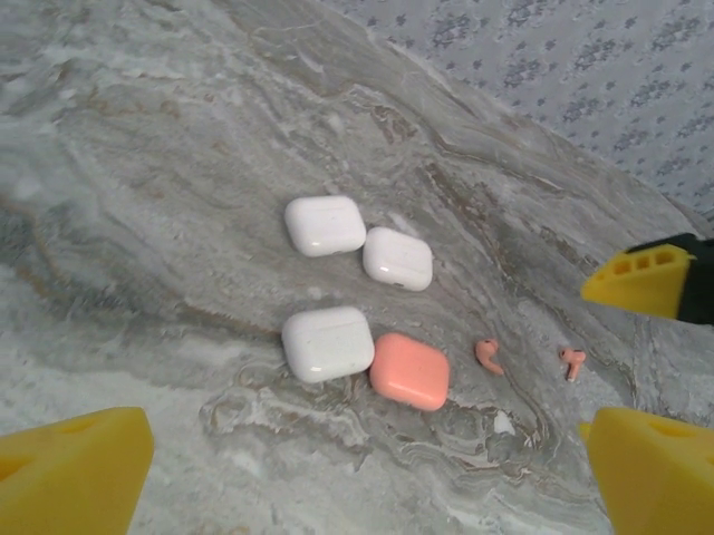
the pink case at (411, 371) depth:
29.3 centimetres
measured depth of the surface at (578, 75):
56.3 centimetres
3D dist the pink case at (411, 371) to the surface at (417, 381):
0.8 centimetres
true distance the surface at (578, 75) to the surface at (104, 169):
56.3 centimetres
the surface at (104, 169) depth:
26.8 centimetres
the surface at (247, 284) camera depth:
28.3 centimetres
